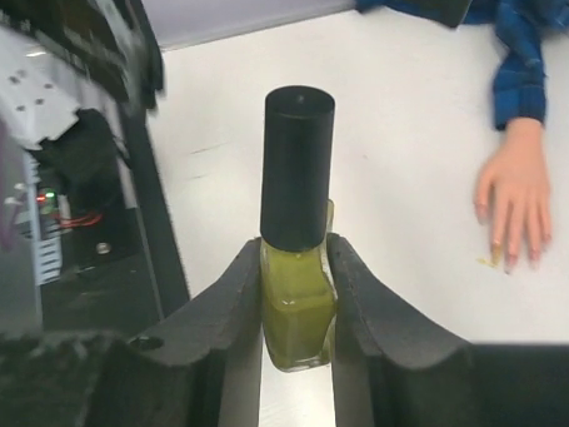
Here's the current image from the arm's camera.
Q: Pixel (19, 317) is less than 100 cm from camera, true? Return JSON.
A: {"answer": true}
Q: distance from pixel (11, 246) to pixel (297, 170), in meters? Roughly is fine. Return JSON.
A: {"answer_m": 0.60}
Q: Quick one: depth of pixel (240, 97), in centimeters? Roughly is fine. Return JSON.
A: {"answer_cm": 72}
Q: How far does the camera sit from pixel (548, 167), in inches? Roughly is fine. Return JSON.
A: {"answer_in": 26}
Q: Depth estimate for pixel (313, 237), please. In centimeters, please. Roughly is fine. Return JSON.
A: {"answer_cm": 11}
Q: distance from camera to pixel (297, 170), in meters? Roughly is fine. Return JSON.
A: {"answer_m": 0.10}
